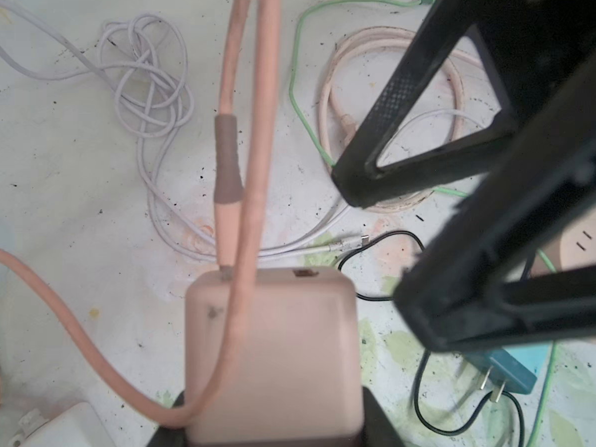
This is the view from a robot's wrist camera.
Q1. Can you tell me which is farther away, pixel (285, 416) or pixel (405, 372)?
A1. Pixel (405, 372).

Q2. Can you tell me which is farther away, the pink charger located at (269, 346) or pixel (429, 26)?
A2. Pixel (429, 26).

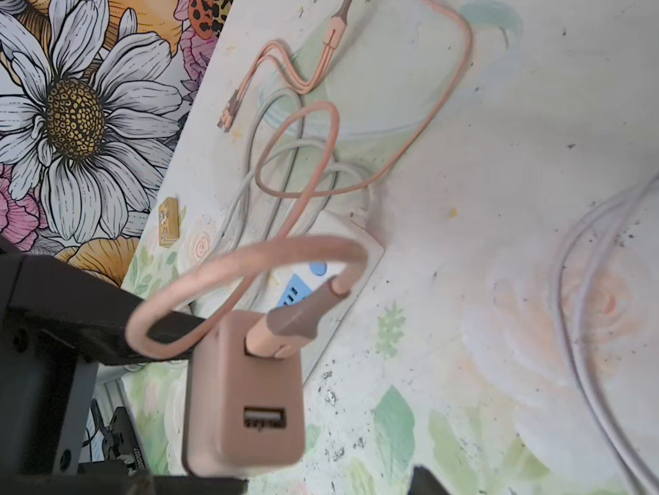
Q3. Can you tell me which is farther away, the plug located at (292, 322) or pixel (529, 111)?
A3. Pixel (529, 111).

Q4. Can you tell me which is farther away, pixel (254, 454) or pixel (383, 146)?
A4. Pixel (383, 146).

